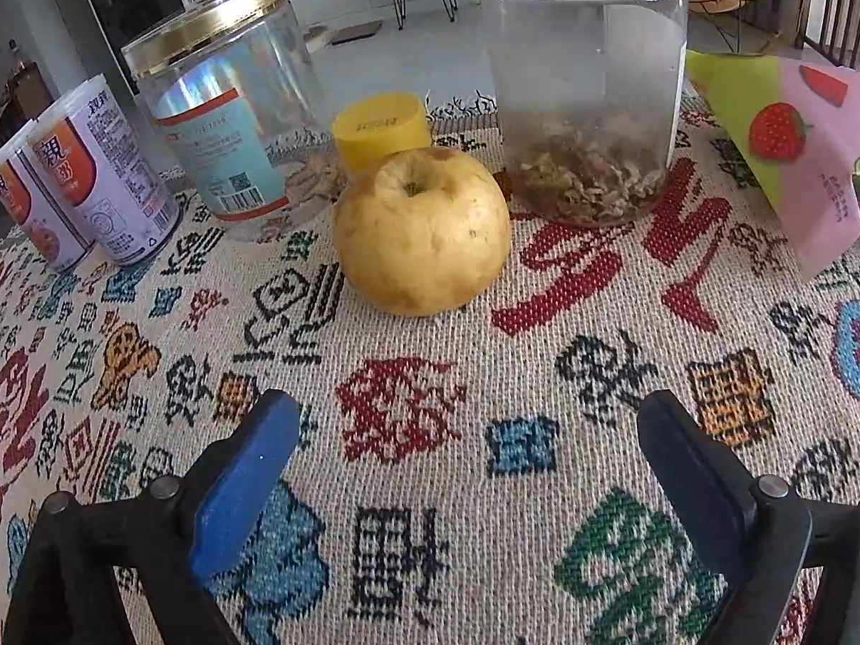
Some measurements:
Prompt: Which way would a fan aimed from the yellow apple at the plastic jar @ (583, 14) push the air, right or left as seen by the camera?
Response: right

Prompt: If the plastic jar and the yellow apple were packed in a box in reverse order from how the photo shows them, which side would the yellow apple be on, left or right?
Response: right

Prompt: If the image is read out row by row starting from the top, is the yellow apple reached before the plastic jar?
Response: no

